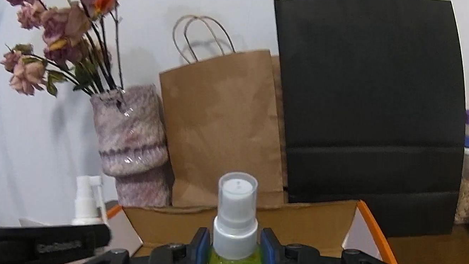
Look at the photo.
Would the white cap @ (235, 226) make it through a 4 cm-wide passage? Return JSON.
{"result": true}
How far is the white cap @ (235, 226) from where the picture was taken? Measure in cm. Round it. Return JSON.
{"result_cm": 11}
